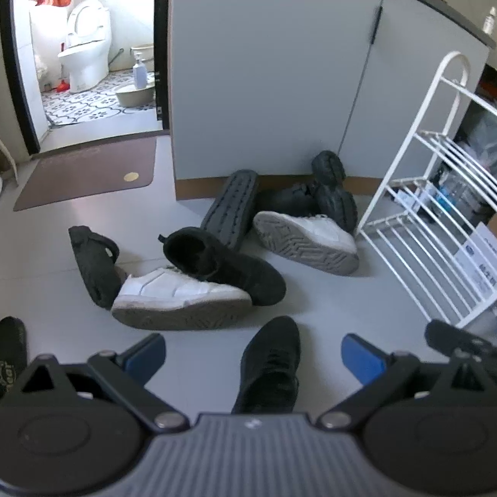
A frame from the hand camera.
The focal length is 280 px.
Prompt: If the centre marker had to be moved to sit on the dark slipper at pixel 103,282, should the marker go left or right?
Response: Left.

Prompt: Would pushing the dark slipper at pixel 103,282 to the left, as seen from the camera, move it toward the chunky black shoe at pixel 296,200?
Response: No.

Prompt: Sliding a ruler held flat across the picture from its bottom edge upward, which of the dark slipper at pixel 103,282 or the chunky black shoe at pixel 296,200 does the ruler reach first?
Response: The dark slipper.

